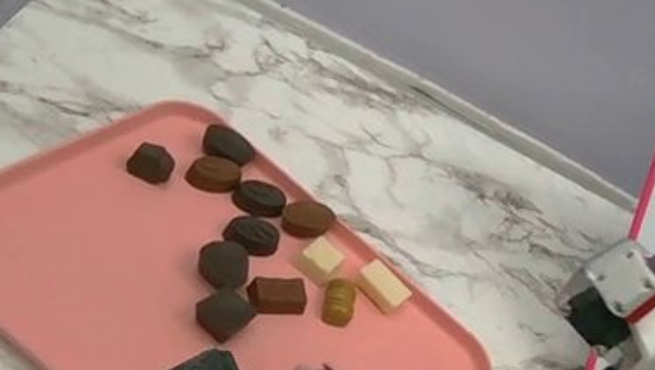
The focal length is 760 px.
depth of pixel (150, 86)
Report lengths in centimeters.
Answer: ~60.4 centimeters.
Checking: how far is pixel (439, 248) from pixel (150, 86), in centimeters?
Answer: ~24.5 centimeters.
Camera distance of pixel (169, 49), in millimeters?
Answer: ~640 millimeters.
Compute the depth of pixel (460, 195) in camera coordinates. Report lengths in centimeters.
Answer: ~66.1 centimeters.
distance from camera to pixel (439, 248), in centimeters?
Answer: ~60.6 centimeters.
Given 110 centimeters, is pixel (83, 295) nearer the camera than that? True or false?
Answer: True.
